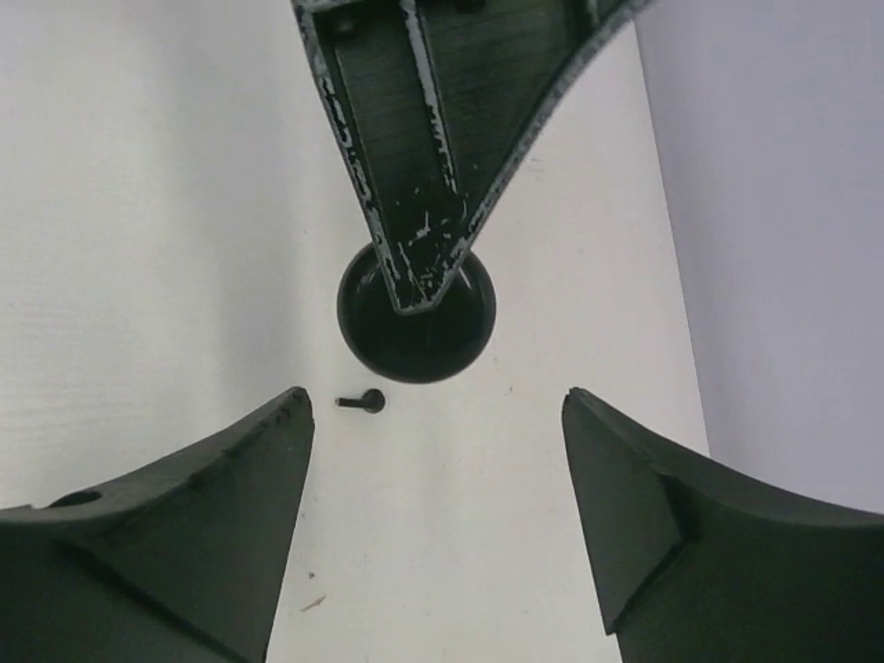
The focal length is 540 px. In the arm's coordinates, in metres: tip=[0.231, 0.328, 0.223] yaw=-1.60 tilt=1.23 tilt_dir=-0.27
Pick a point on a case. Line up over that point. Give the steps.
Case: at (439, 339)
Spot straight below the gripper: (242, 442)
Gap right in the picture ≈ 0.005 m
Gap up in the picture ≈ 0.020 m
Picture right, in the arm's axes = (cos(yaw), sin(yaw)) = (cos(-1.60), sin(-1.60)) = (-0.029, -1.000)
Picture up, in the arm's axes = (-sin(yaw), cos(yaw)) = (1.000, -0.029)
Move = gap right × picture right + gap up × picture up = 0.005 × (-0.029, -1.000) + 0.020 × (1.000, -0.029) = (0.020, -0.006) m
Target = tip + move = (0.231, 0.328) + (0.020, -0.006) = (0.251, 0.322) m
Length of the move = √(0.020² + (-0.006)²) = 0.021 m
Lined up before moving (within 0.02 m)? 0.021 ≥ 0.02, so no
